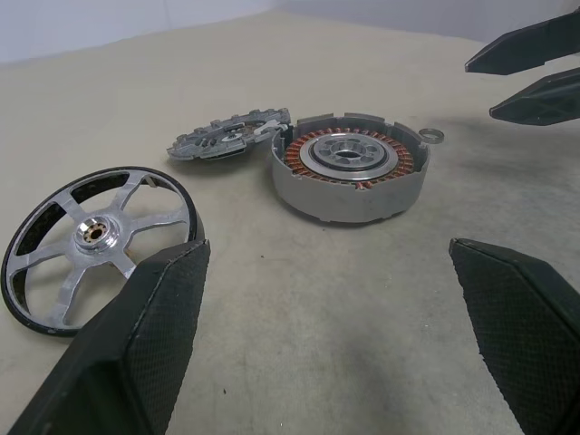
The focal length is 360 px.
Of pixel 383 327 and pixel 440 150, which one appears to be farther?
pixel 440 150

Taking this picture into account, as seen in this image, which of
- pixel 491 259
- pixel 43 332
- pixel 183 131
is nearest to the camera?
pixel 491 259

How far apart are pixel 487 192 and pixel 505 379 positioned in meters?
0.148

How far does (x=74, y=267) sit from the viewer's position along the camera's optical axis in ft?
0.427

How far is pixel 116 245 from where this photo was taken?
0.134m

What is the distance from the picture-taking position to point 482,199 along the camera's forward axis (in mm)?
194

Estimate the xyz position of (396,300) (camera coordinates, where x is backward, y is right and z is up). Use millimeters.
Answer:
(-143, 42, -32)

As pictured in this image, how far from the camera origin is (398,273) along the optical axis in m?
0.155

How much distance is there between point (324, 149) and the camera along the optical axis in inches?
7.87

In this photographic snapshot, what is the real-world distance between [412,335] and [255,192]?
0.369ft

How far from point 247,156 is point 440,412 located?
0.178 metres

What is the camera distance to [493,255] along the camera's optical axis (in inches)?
3.19

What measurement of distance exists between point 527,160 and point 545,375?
19.7 centimetres

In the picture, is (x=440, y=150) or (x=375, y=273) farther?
(x=440, y=150)

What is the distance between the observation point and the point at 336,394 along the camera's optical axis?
0.114 m

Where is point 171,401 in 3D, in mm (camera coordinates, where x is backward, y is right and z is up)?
(-73, -24, -37)

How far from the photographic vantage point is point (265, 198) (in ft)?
0.650

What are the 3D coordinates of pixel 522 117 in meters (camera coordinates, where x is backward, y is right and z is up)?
(-0.211, 0.137, 0.061)

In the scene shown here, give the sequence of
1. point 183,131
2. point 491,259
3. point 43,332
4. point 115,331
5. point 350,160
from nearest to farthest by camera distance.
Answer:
point 115,331
point 491,259
point 43,332
point 350,160
point 183,131

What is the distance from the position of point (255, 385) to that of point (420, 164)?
144 millimetres

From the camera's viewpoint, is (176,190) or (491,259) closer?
(491,259)

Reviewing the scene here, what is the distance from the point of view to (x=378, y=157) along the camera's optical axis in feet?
0.637

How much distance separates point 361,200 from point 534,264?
0.321ft
